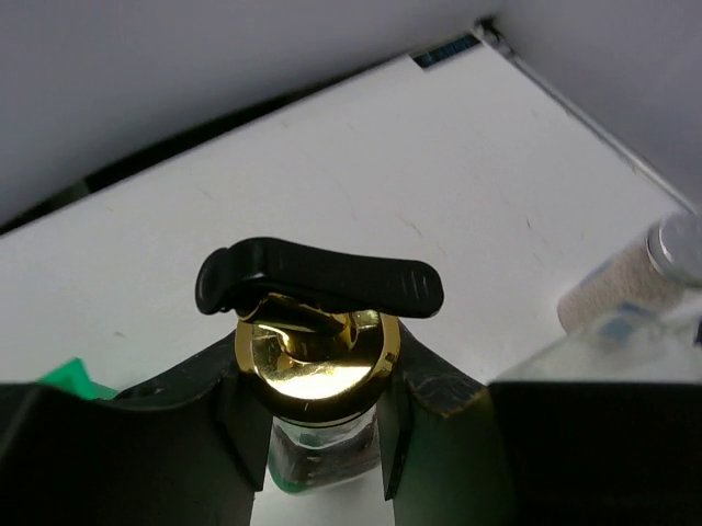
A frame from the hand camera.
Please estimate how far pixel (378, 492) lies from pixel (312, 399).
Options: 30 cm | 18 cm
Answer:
30 cm
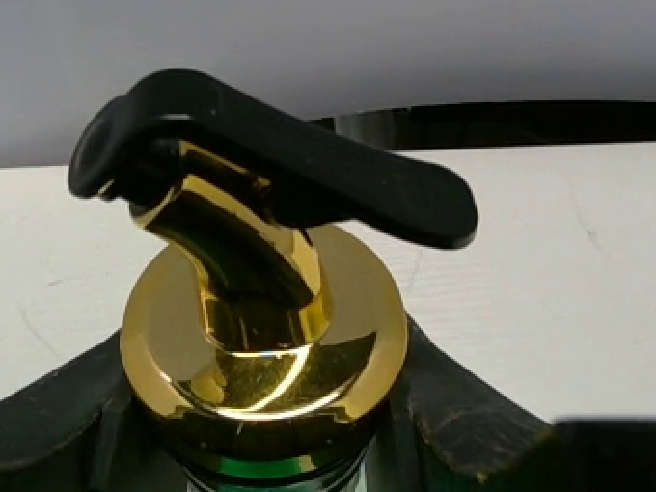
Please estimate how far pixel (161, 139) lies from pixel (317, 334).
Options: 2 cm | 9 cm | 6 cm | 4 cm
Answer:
4 cm
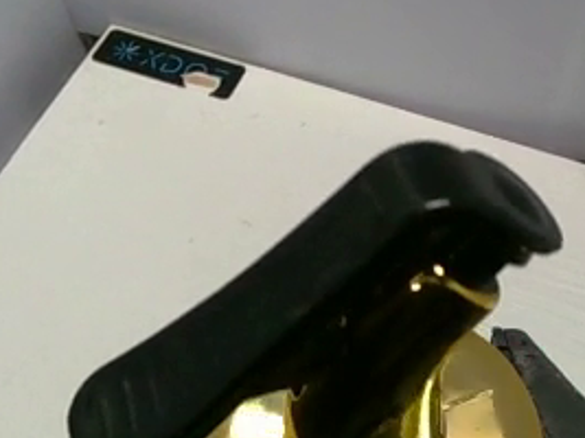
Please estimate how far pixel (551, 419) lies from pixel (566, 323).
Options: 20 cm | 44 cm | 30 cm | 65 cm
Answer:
44 cm
